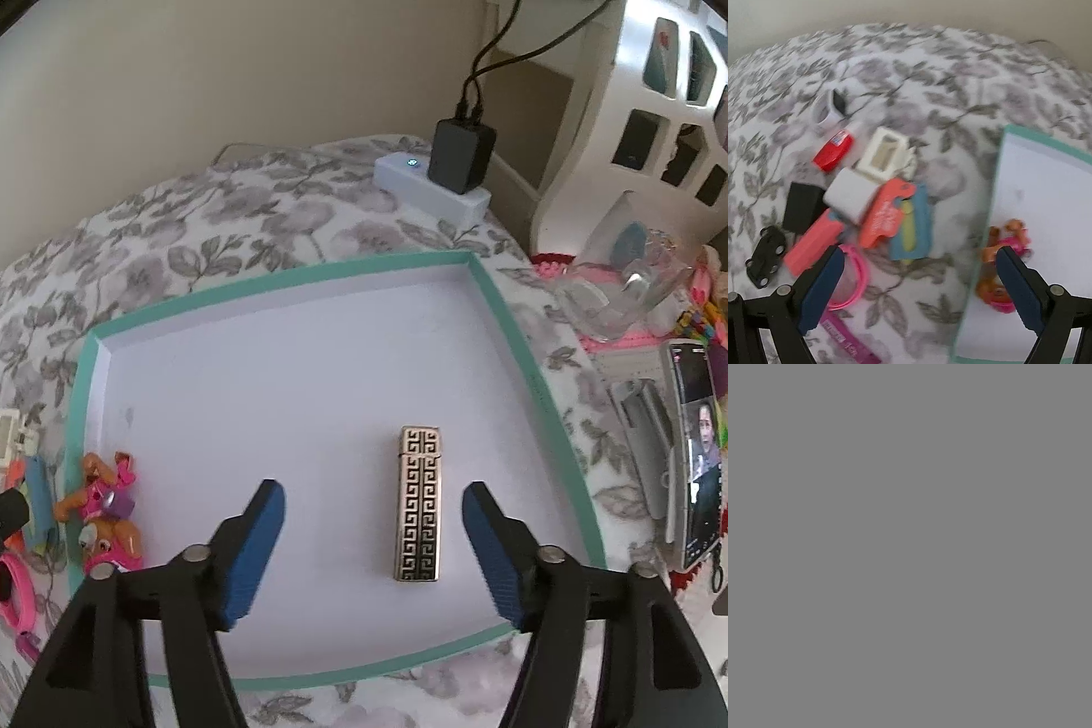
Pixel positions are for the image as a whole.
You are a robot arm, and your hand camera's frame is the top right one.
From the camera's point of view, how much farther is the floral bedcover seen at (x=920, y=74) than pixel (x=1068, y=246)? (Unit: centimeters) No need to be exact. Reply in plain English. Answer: The offset in depth of the floral bedcover seen at (x=920, y=74) relative to pixel (x=1068, y=246) is 11 centimeters.
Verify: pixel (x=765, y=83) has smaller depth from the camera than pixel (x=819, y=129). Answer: No
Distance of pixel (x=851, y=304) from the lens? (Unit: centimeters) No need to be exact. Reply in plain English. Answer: From the lens, pixel (x=851, y=304) is about 17 centimeters away.
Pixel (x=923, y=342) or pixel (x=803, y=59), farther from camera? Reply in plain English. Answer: Of pixel (x=923, y=342) and pixel (x=803, y=59), the more remote from the camera is pixel (x=803, y=59).
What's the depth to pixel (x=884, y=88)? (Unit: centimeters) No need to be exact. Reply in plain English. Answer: Looking through the camera, pixel (x=884, y=88) is about 26 centimeters away.
